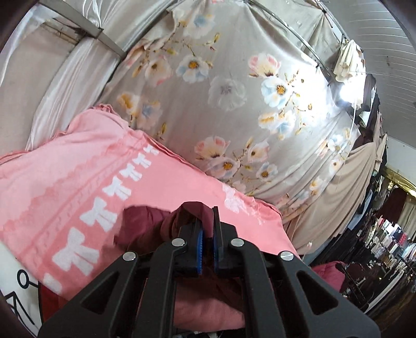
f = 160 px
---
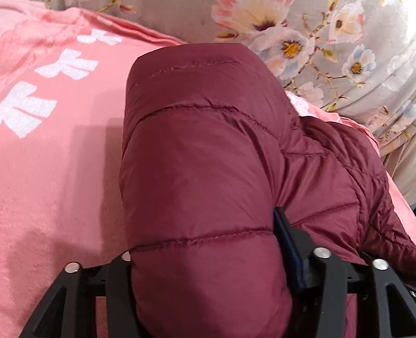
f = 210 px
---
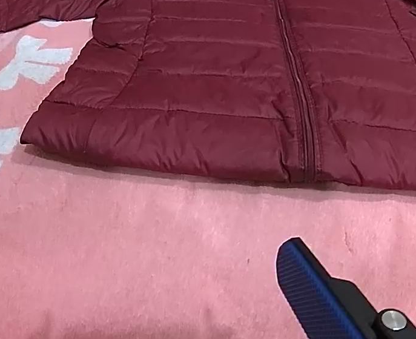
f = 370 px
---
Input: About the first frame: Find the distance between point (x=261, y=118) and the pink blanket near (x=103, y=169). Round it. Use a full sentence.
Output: In the real scene, point (x=261, y=118) and the pink blanket near (x=103, y=169) are separated by 87 cm, point to point.
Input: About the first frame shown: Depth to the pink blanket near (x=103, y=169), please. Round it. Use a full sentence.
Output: The pink blanket near (x=103, y=169) lies at roughly 53 cm from the camera.
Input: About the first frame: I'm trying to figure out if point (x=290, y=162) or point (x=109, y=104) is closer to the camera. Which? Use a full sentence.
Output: The nearer to the camera, of point (x=290, y=162) and point (x=109, y=104), is point (x=109, y=104).
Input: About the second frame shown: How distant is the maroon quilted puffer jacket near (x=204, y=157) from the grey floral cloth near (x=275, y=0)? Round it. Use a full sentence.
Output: distance from the grey floral cloth near (x=275, y=0) to the maroon quilted puffer jacket near (x=204, y=157) is roughly 50 cm
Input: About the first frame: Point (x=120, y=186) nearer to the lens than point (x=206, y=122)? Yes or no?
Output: Yes
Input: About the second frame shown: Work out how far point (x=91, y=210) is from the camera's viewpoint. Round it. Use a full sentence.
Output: The distance from the camera to point (x=91, y=210) comes out to 14 cm.
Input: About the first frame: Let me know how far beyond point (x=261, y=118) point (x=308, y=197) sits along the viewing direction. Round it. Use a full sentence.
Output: With point (x=261, y=118) set to zero depth, point (x=308, y=197) sits at 21 cm.
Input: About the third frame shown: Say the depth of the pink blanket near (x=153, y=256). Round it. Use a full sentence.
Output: In camera coordinates, the pink blanket near (x=153, y=256) has a depth of 27 cm.
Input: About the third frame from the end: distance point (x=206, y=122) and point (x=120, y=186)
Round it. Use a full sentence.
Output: The straight-line distance between point (x=206, y=122) and point (x=120, y=186) is 57 cm.
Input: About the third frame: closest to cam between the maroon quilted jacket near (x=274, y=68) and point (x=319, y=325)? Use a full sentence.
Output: Between the maroon quilted jacket near (x=274, y=68) and point (x=319, y=325), the one that comes first in depth is point (x=319, y=325).
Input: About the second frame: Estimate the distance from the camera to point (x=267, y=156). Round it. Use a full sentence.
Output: In camera coordinates, point (x=267, y=156) has a depth of 11 cm.
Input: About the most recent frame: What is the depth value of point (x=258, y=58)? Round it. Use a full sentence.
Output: From where the picture was taken, point (x=258, y=58) is about 39 cm away.
